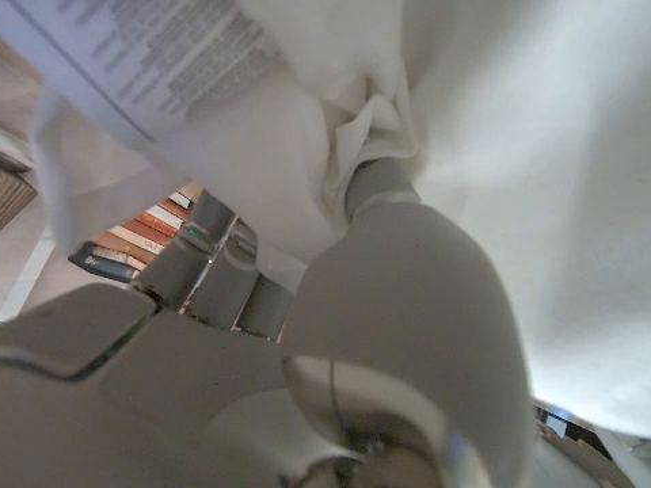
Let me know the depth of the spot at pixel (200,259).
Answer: It's about 107 millimeters away.
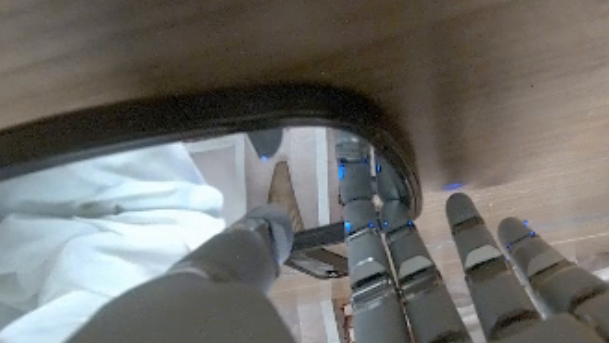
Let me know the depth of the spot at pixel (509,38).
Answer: It's about 83 millimeters away.
